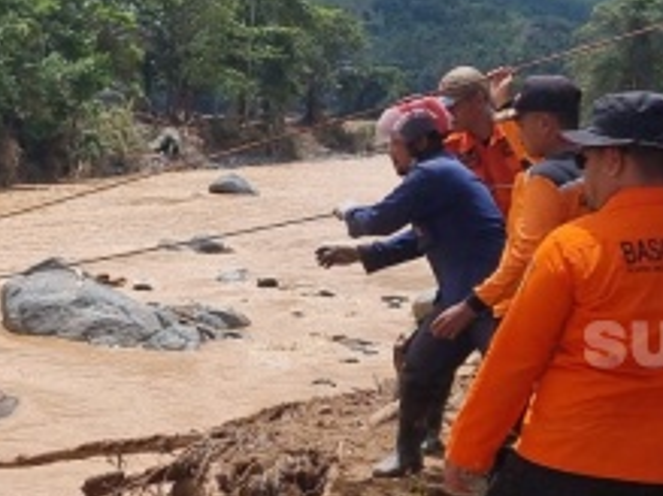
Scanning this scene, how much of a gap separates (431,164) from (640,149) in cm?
176

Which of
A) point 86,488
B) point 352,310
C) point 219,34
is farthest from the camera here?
point 219,34

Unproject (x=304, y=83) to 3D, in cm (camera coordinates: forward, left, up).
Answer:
(4603, 108, 589)

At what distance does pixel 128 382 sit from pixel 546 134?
8.49 m

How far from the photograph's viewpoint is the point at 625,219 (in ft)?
9.39

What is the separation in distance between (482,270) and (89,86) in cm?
2920

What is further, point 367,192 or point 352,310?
point 367,192

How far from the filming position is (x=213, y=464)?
4475mm

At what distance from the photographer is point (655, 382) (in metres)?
2.82

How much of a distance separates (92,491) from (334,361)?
915 centimetres

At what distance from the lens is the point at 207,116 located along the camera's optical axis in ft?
147

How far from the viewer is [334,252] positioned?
4.63m

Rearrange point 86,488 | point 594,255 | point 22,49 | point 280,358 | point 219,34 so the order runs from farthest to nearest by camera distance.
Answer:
1. point 219,34
2. point 22,49
3. point 280,358
4. point 86,488
5. point 594,255

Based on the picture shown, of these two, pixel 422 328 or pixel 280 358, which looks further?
pixel 280 358

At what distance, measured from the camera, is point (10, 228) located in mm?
22519

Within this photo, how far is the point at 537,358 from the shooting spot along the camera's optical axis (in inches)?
111

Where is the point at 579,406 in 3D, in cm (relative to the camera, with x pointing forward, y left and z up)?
(281, -52, -34)

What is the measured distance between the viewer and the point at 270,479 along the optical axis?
447 centimetres

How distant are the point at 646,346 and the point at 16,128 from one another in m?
30.2

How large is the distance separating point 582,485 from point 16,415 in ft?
27.2

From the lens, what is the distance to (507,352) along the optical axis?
280 centimetres

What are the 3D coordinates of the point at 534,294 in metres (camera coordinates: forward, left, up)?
(2.81, -0.42, -0.10)

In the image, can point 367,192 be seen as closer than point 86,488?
No
